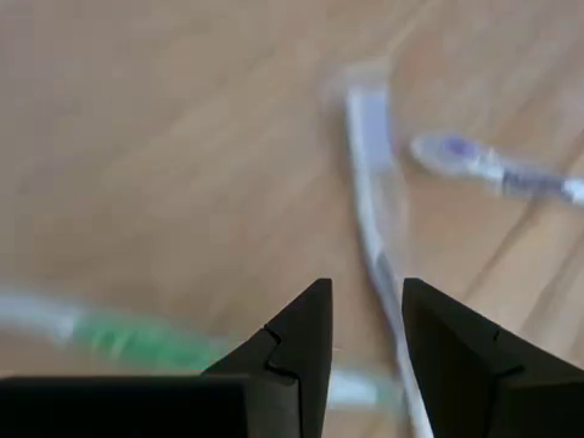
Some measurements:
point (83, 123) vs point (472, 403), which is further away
Point (83, 123)
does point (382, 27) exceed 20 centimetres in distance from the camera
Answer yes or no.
No
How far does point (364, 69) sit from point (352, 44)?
Roughly 1.1 centimetres
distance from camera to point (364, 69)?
Roughly 16.0 centimetres
